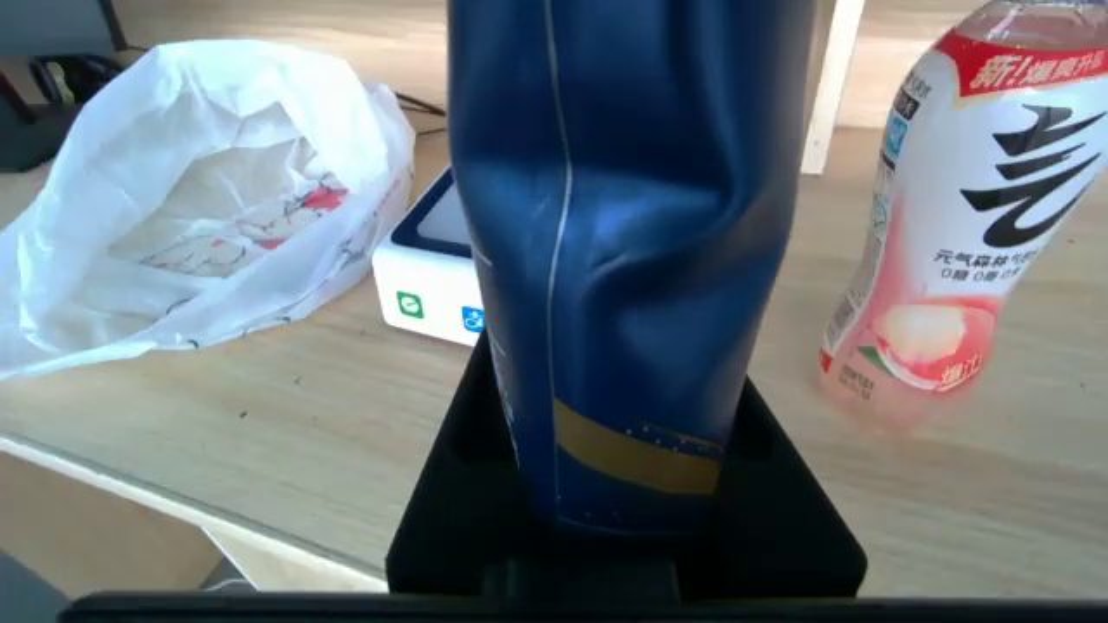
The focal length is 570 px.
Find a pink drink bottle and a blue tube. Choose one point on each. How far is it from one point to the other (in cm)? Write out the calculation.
Pink drink bottle: at (951, 225), depth ≈ 20.0 cm
Blue tube: at (631, 243), depth ≈ 5.0 cm
Gap across the image ≈ 13.8 cm
Depth gap = 20.0 - 5.0 = 15.0 cm
Distance = sqrt(gap across the image^2 + depth gap^2) = sqrt(13.8^2 + 15.0^2) = 20.4 cm
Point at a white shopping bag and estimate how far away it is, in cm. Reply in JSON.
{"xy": [208, 173], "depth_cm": 55.1}
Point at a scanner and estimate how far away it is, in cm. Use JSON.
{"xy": [433, 276], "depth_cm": 31.9}
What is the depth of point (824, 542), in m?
0.07
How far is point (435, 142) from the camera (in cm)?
59.8
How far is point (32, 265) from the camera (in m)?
0.40
